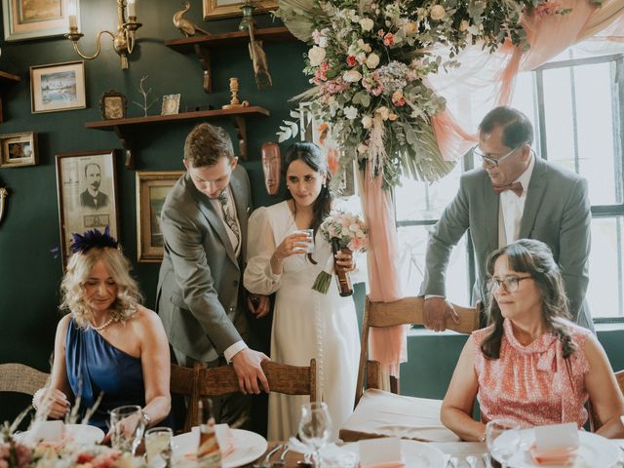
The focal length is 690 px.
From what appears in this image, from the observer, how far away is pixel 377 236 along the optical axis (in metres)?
3.29

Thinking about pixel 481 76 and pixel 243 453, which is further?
pixel 481 76

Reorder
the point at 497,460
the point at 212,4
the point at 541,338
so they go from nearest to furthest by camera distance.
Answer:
1. the point at 497,460
2. the point at 541,338
3. the point at 212,4

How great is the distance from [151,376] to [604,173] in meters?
2.47

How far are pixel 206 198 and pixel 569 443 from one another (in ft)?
6.76

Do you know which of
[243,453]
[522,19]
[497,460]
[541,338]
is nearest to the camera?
[497,460]

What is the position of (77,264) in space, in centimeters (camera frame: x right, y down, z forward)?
(-94, 12, 274)

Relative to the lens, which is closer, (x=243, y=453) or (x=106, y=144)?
(x=243, y=453)

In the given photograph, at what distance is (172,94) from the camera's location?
3.77 metres

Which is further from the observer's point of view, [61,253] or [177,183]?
[61,253]

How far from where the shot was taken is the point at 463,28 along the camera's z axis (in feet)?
9.33

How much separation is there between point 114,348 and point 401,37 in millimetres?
1720

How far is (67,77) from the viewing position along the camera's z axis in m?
3.95

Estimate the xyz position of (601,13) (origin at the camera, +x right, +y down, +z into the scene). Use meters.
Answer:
(1.18, -0.90, 2.80)

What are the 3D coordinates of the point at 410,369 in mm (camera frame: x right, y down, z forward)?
(530, 723, 3670)

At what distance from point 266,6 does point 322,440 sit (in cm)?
253

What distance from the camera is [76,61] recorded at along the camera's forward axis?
3.92m

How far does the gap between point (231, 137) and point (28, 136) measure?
1.27 metres

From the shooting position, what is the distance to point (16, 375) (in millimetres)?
3002

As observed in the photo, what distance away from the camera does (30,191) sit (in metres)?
4.05

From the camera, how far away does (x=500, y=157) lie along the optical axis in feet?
9.66

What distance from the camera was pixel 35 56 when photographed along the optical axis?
13.1 feet

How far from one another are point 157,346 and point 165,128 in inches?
59.9
